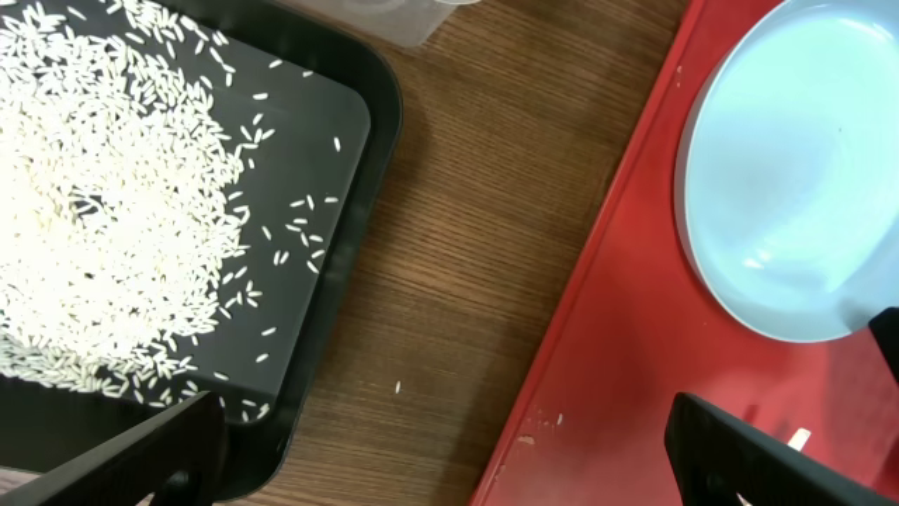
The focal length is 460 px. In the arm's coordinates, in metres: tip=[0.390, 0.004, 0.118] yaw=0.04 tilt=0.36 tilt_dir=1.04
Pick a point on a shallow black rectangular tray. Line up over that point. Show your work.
Shallow black rectangular tray: at (58, 422)
Where the gripper would land: (396, 284)
Error right in the picture ≈ -0.141 m
Error up in the picture ≈ -0.050 m
Picture right, in the arm's axes = (cos(yaw), sin(yaw)) = (cos(0.04), sin(0.04)) = (0.999, 0.040)
Picture up, in the arm's axes = (-sin(yaw), cos(yaw)) = (-0.040, 0.999)
Move = error right × picture right + error up × picture up = -0.141 × (0.999, 0.040) + (-0.050) × (-0.040, 0.999) = (-0.139, -0.056) m
Target = tip + move = (0.390, 0.004) + (-0.139, -0.056) = (0.251, -0.052) m
Distance to move = √((-0.139)² + (-0.056)²) = 0.150 m
Lined up before moving (within 0.02 m)? 0.150 ≥ 0.02, so no
